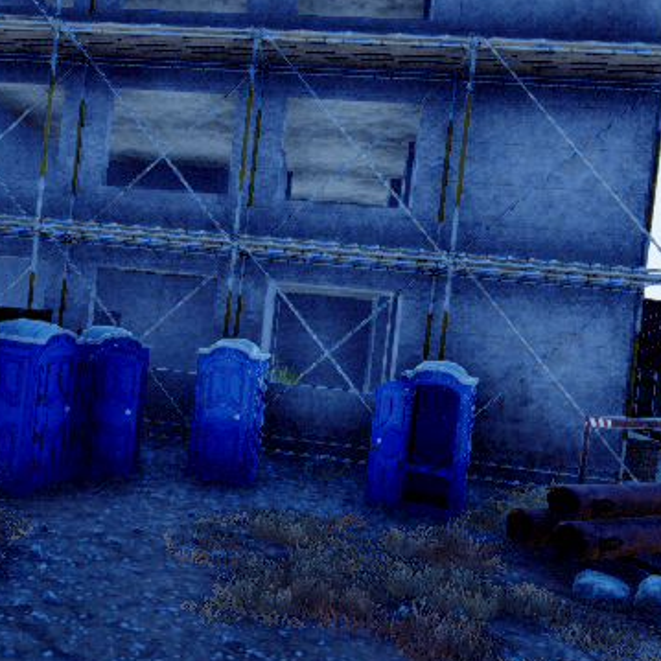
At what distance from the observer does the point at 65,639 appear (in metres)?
4.54

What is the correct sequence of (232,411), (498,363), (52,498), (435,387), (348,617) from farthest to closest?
1. (498,363)
2. (435,387)
3. (232,411)
4. (52,498)
5. (348,617)

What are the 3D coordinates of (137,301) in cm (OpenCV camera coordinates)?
(-713, -106, 2066)

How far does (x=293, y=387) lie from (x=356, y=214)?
397cm

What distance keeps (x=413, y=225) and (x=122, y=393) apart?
7116 mm

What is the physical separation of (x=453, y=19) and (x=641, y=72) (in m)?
3.74

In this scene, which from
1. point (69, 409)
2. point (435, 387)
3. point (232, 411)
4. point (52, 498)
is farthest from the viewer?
point (435, 387)

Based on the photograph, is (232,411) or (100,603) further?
(232,411)

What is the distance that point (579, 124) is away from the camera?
13.1 metres

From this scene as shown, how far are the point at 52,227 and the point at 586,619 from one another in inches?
432

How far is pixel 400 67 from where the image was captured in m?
12.6

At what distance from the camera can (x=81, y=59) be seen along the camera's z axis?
493 inches

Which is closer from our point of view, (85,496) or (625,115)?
(85,496)

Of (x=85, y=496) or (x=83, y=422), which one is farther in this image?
(x=83, y=422)

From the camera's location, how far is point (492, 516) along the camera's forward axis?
10121mm

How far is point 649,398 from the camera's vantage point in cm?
1991

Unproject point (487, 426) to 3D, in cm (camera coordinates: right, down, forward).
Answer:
(314, 201, 1297)

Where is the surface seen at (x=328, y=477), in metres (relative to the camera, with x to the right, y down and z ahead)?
(-0.11, 2.78, 11.19)

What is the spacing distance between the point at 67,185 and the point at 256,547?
9611 mm

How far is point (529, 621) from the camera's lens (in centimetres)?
637

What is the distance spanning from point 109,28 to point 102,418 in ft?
25.6

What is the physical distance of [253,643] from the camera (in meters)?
5.02

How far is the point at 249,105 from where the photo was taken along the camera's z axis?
11.1 m
